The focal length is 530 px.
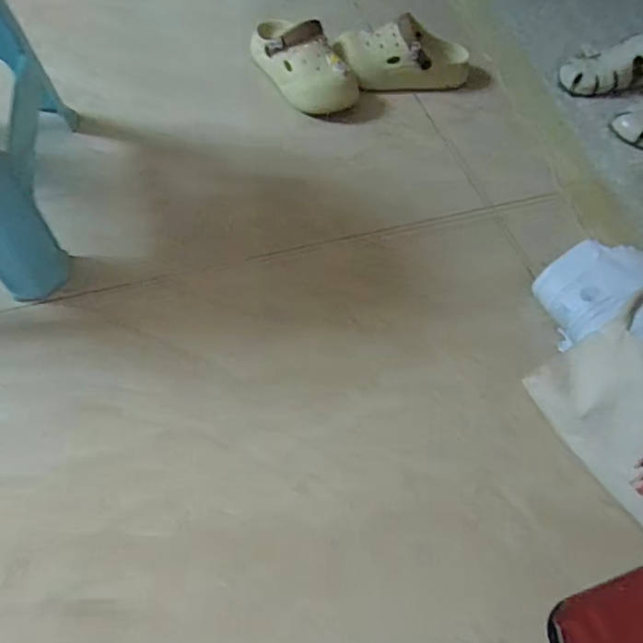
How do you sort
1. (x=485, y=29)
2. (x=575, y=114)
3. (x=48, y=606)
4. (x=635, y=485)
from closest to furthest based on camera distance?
(x=48, y=606), (x=635, y=485), (x=575, y=114), (x=485, y=29)

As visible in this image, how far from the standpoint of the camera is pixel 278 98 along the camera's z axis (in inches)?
35.73

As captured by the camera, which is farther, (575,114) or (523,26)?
(523,26)

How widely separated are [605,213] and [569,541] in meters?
0.50

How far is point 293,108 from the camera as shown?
89.5 centimetres

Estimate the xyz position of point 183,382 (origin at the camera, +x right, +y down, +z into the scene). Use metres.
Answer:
(-0.170, 0.076, 0.652)

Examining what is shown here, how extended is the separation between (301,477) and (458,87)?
768mm

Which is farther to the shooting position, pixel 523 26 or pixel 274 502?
pixel 523 26

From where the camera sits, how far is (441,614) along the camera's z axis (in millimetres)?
541

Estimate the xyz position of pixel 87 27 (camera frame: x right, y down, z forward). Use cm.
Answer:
(-42.7, -53.7, 96.4)

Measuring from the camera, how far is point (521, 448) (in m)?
0.62

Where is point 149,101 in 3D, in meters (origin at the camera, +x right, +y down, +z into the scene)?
(-0.301, -0.386, 0.928)

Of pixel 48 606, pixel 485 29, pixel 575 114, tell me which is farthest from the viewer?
pixel 485 29

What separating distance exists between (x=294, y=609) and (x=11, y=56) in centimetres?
74.3

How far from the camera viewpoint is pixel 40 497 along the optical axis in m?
0.56

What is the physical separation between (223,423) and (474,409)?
1.008 ft

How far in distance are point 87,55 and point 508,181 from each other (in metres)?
0.77

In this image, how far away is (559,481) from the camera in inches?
23.53

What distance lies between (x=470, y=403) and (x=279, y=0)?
0.97m

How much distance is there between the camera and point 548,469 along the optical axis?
1.987 ft

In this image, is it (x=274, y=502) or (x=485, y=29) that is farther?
(x=485, y=29)

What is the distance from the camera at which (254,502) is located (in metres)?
0.57

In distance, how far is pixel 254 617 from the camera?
1.725ft
